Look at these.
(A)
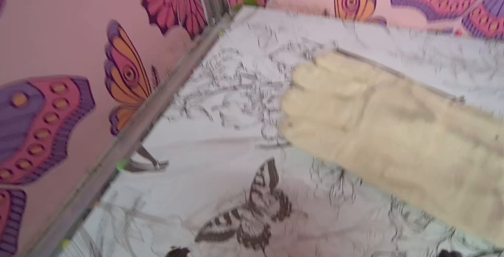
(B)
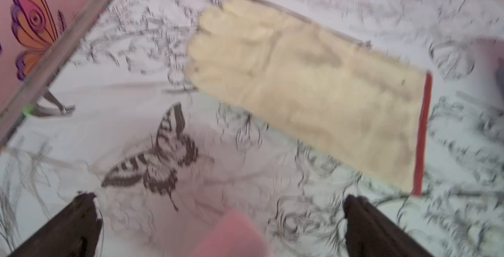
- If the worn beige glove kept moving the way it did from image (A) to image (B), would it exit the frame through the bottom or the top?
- The top.
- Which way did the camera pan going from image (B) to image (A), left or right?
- Left.
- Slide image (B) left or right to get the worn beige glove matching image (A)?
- Right.
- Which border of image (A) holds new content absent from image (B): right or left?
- Left.
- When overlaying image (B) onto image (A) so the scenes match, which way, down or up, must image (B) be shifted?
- Down.
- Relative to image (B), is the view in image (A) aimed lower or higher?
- Higher.
